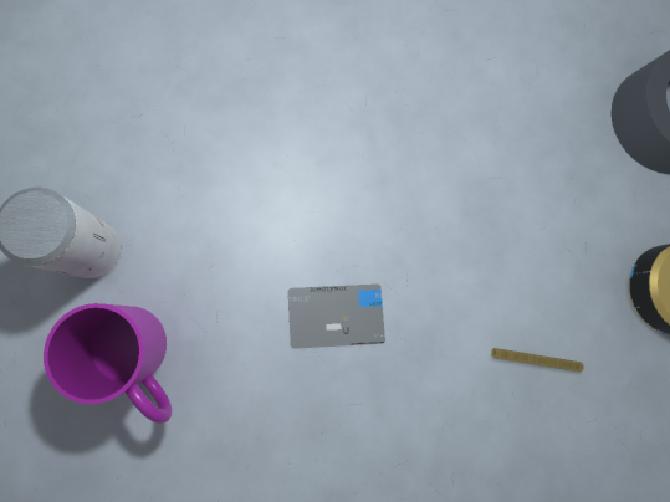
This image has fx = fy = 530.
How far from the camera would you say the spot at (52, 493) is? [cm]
43.5 cm.

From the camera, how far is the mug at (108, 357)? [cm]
Maybe 45.1 cm.

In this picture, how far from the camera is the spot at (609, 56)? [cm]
Close to 56.6 cm.

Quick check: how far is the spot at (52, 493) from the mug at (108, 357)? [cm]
I'd say 12.0 cm.

